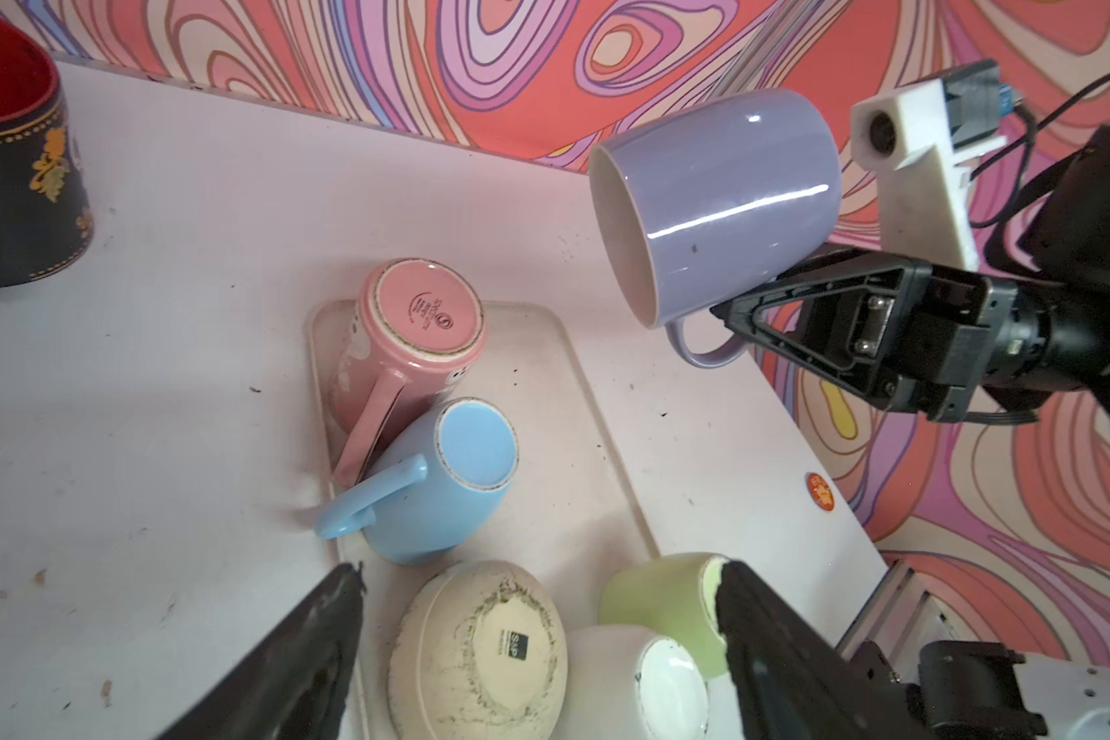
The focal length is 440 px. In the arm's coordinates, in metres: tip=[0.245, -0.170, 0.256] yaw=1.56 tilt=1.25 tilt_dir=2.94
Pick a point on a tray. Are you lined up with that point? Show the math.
Tray: pixel (564, 528)
Spot straight below the gripper: (315, 704)
Gap right in the picture: about 0.169 m
Gap up in the picture: about 0.119 m
Picture right, in the arm's axes = (cos(yaw), sin(yaw)) = (cos(1.56), sin(1.56)) = (0.011, 1.000)
Picture up, in the arm's axes = (-sin(yaw), cos(yaw)) = (-1.000, 0.011)
Move = gap right * picture right + gap up * picture up = 0.169 * (0.011, 1.000) + 0.119 * (-1.000, 0.011) = (-0.117, 0.170) m
Target = tip + move = (0.245, -0.170) + (-0.117, 0.170) = (0.128, 0.000) m
Distance to move = sqrt((-0.117)^2 + 0.170^2) = 0.206 m
Lined up (within 0.02 m)? 0.206 >= 0.02, so no
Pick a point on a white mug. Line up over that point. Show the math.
White mug: pixel (635, 682)
Spot straight below the gripper: (315, 704)
Gap right in the picture: about 0.145 m
Gap up in the picture: about 0.006 m
Picture right, in the arm's axes = (cos(yaw), sin(yaw)) = (cos(1.56), sin(1.56)) = (0.011, 1.000)
Picture up, in the arm's axes = (-sin(yaw), cos(yaw)) = (-1.000, 0.011)
Move = gap right * picture right + gap up * picture up = 0.145 * (0.011, 1.000) + 0.006 * (-1.000, 0.011) = (-0.004, 0.145) m
Target = tip + move = (0.245, -0.170) + (-0.004, 0.145) = (0.241, -0.025) m
Distance to move = sqrt((-0.004)^2 + 0.145^2) = 0.145 m
Lined up already (within 0.02 m)? 0.145 >= 0.02, so no
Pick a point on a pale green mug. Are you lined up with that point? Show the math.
Pale green mug: pixel (662, 594)
Spot straight below the gripper: (315, 704)
Gap right in the picture: about 0.204 m
Gap up in the picture: about 0.060 m
Picture right, in the arm's axes = (cos(yaw), sin(yaw)) = (cos(1.56), sin(1.56)) = (0.011, 1.000)
Picture up, in the arm's axes = (-sin(yaw), cos(yaw)) = (-1.000, 0.011)
Move = gap right * picture right + gap up * picture up = 0.204 * (0.011, 1.000) + 0.060 * (-1.000, 0.011) = (-0.058, 0.205) m
Target = tip + move = (0.245, -0.170) + (-0.058, 0.205) = (0.187, 0.035) m
Distance to move = sqrt((-0.058)^2 + 0.205^2) = 0.213 m
Lined up (within 0.02 m)? 0.213 >= 0.02, so no
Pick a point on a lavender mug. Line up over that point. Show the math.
Lavender mug: pixel (714, 186)
Spot straight below the gripper: (315, 704)
Gap right in the picture: about 0.059 m
Gap up in the picture: about 0.138 m
Picture right, in the arm's axes = (cos(yaw), sin(yaw)) = (cos(1.56), sin(1.56)) = (0.011, 1.000)
Picture up, in the arm's axes = (-sin(yaw), cos(yaw)) = (-1.000, 0.011)
Move = gap right * picture right + gap up * picture up = 0.059 * (0.011, 1.000) + 0.138 * (-1.000, 0.011) = (-0.137, 0.061) m
Target = tip + move = (0.245, -0.170) + (-0.137, 0.061) = (0.108, -0.109) m
Distance to move = sqrt((-0.137)^2 + 0.061^2) = 0.150 m
Lined up already (within 0.02 m)? 0.150 >= 0.02, so no
